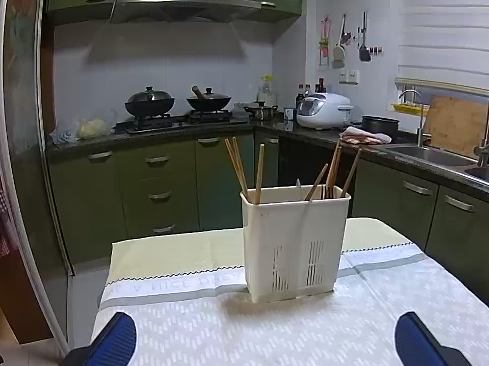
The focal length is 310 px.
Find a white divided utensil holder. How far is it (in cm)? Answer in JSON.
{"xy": [292, 239], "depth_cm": 41.0}
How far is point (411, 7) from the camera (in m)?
1.299
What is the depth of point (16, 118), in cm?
88.5
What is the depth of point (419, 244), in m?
1.042
